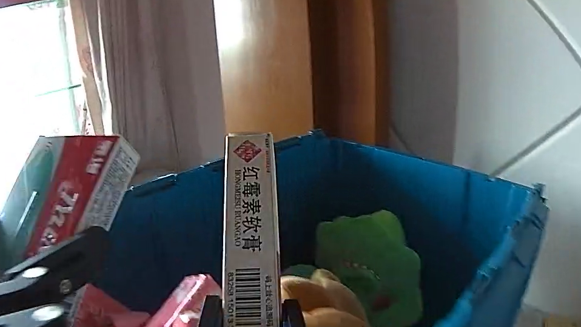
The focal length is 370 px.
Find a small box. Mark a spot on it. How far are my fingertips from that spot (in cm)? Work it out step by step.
Where the fingertips would meet: pixel (251, 316), depth ≈ 12.9 cm
Small box: pixel (250, 242), depth ≈ 12.0 cm
Forward = object depth − fingertip depth = 12.0 − 12.9 = -0.9 cm
Right of the fingertips ≈ 0.0 cm
Down from the fingertips ≈ -2.7 cm
Straight-line distance = √(forward² + right² + down²) = √((-0.9)² + 0.0² + (-2.7)²) = 2.8 cm
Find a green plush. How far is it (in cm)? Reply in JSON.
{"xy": [364, 251], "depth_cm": 52.3}
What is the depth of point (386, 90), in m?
0.666
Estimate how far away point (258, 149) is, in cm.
13.4
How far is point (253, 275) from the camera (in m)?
0.115
